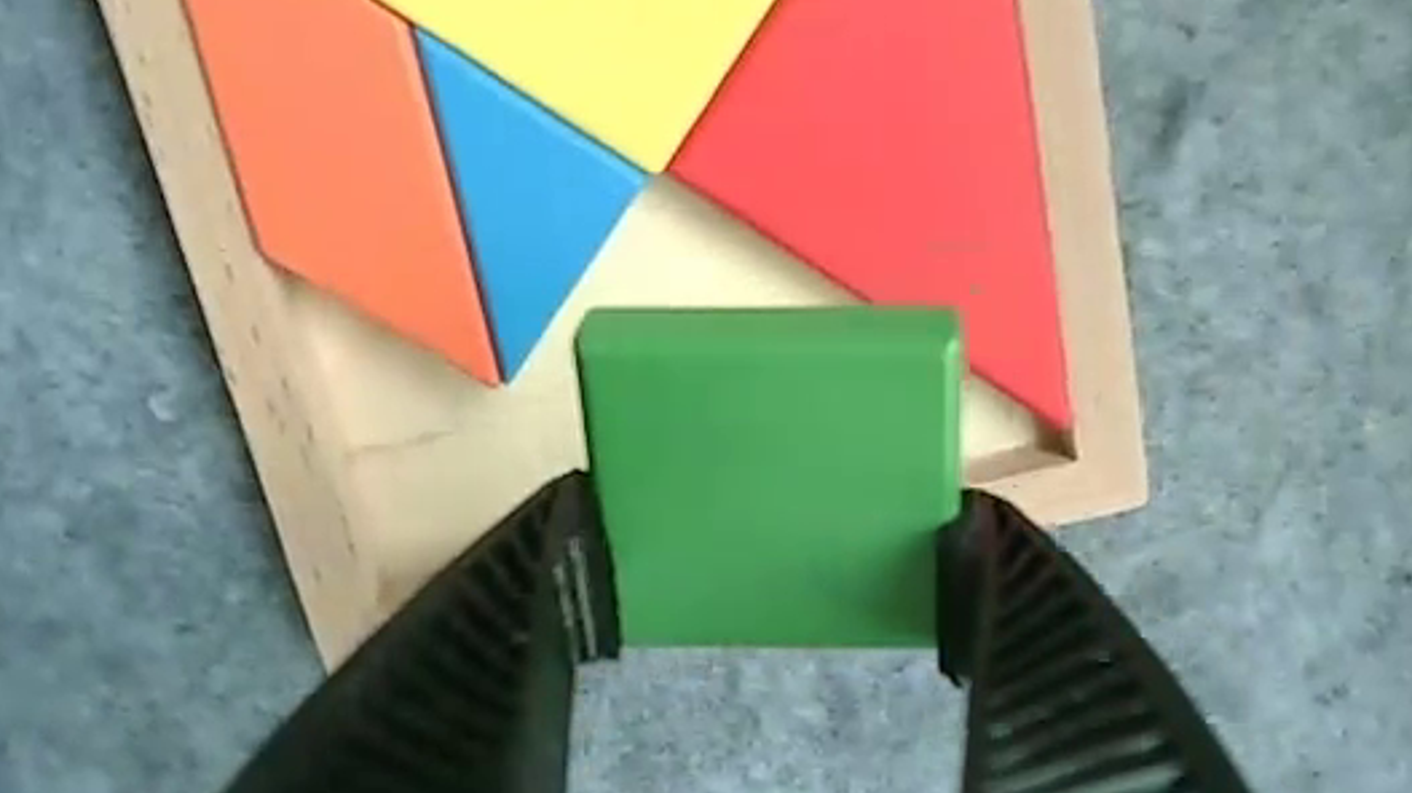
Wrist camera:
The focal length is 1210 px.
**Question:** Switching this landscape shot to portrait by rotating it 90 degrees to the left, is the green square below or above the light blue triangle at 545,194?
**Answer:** Above.

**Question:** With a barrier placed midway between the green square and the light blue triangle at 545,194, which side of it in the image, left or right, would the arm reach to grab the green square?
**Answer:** Right.

